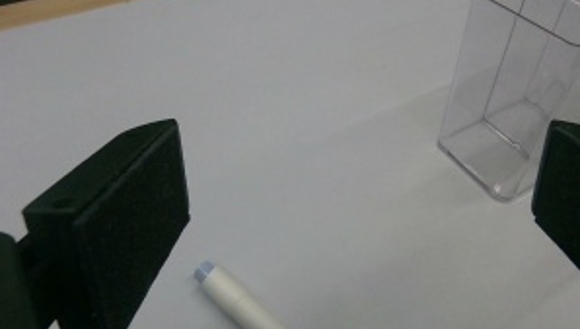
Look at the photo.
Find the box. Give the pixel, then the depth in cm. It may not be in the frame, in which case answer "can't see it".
(x=569, y=73), 16.5 centimeters
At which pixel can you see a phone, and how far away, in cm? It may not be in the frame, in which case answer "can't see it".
can't see it
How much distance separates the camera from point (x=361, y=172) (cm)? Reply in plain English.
Depth: 25.7 centimeters.
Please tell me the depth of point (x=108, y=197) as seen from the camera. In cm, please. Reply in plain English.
Around 7.1 centimeters.
